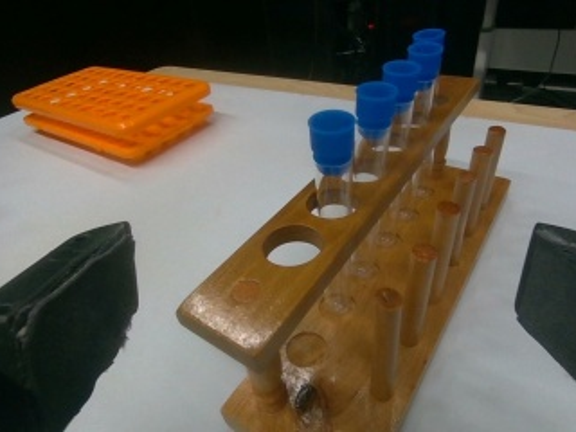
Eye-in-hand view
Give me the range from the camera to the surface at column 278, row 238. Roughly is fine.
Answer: 6 inches
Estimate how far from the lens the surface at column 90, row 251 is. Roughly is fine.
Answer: 3 inches
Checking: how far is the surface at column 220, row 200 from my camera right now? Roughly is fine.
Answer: 13 inches
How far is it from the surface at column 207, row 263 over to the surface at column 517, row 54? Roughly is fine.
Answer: 65 inches
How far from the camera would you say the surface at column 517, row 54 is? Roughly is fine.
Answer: 58 inches
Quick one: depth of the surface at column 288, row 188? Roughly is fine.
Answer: 13 inches
